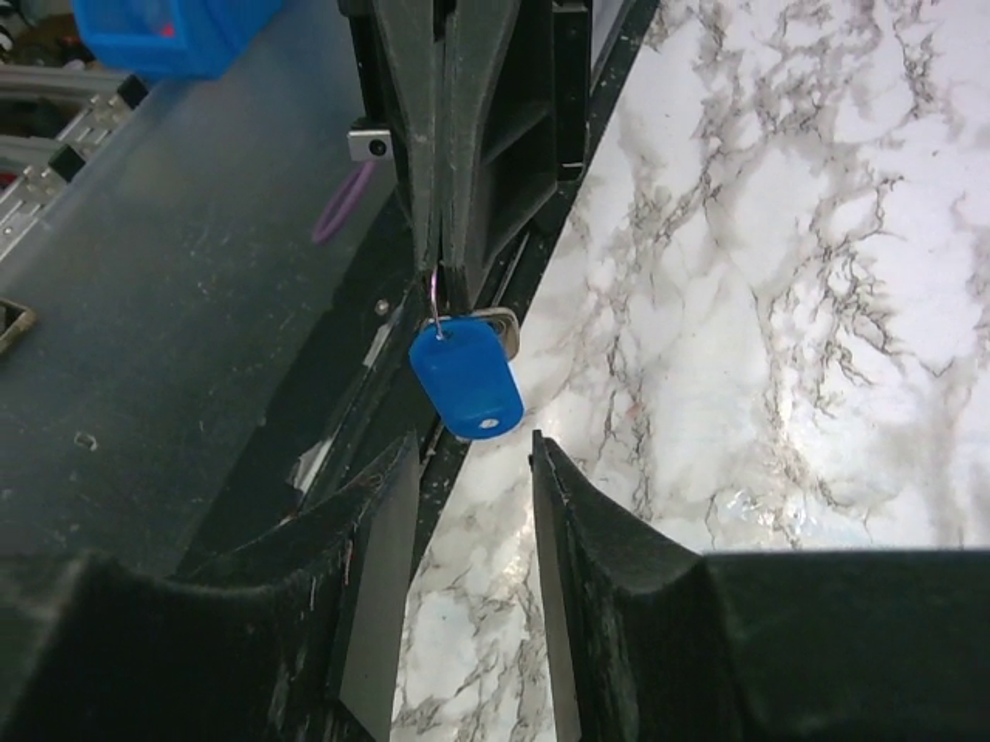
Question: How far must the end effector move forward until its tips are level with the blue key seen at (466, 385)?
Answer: 0.01 m

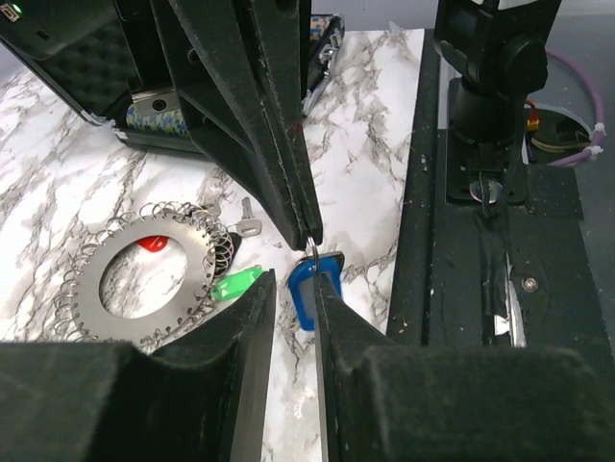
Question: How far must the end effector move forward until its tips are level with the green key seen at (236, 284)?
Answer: 0.10 m

